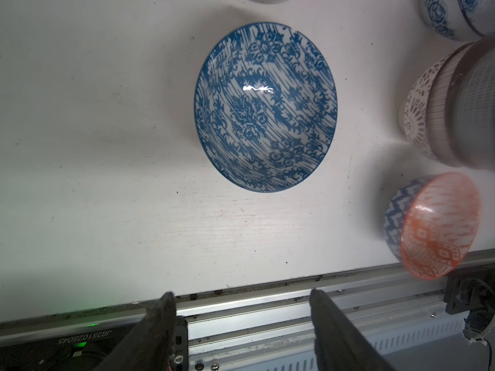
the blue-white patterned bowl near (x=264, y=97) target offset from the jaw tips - right: 19 mm; up: 66 mm; forward: 155 mm
